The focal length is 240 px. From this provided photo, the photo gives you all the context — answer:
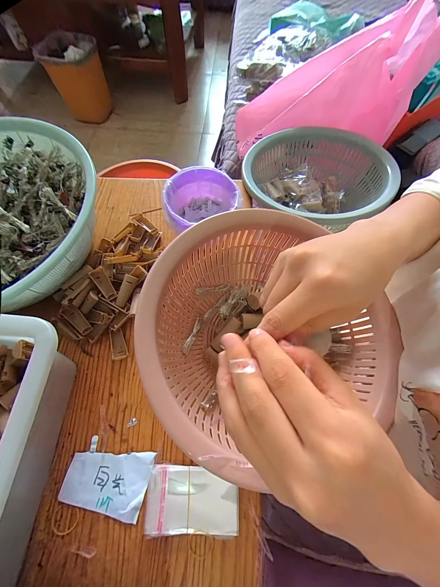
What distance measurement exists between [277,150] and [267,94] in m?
0.148

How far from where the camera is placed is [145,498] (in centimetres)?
28.7

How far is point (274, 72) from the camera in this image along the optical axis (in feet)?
2.053

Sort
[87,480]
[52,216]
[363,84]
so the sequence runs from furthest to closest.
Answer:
1. [363,84]
2. [52,216]
3. [87,480]

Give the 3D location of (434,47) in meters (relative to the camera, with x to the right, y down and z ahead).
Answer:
(0.373, -0.428, 0.417)

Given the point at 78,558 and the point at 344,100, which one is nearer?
the point at 78,558

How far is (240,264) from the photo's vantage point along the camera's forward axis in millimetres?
357

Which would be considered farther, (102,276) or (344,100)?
(344,100)

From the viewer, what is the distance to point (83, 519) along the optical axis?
10.96 inches

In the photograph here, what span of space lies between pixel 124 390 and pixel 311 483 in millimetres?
295

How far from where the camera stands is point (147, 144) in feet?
4.184

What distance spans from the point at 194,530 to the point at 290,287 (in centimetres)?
30.3

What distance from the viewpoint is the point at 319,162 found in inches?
22.09

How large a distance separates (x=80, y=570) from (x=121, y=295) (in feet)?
1.029

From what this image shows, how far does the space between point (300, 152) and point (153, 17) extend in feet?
4.440

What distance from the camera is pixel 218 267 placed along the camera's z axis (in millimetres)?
344

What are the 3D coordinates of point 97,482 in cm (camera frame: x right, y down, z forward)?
(-14.8, 22.9, 29.1)

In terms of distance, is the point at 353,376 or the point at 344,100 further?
the point at 344,100

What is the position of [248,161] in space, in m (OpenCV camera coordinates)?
(0.058, -0.266, 0.483)

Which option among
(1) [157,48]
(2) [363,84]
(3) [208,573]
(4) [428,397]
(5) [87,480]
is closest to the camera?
(4) [428,397]

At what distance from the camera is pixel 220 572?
0.261 m

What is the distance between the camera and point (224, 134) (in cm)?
73.6

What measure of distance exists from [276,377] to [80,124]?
159.7 cm
